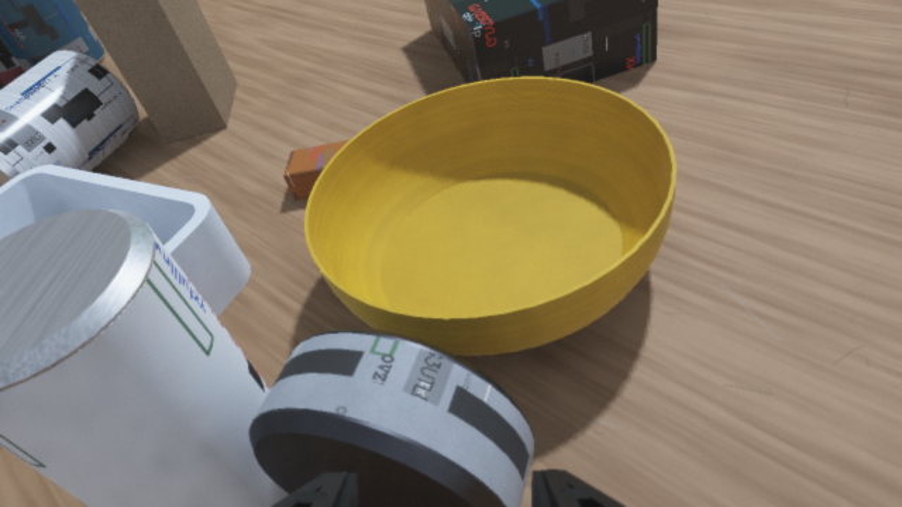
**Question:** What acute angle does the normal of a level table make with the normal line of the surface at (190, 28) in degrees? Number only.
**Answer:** 90

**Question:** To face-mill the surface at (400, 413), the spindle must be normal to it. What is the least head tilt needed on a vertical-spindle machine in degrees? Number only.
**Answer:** 26

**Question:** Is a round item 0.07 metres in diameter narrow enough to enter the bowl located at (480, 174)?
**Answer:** Yes.

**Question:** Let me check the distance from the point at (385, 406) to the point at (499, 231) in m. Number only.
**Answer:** 0.16

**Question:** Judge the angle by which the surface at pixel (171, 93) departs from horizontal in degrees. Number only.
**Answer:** 90

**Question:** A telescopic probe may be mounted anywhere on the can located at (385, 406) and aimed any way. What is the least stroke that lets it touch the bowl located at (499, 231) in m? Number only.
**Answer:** 0.03

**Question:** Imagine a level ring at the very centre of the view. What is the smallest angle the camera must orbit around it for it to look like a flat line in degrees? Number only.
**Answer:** 43

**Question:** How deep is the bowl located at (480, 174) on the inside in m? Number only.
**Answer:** 0.05

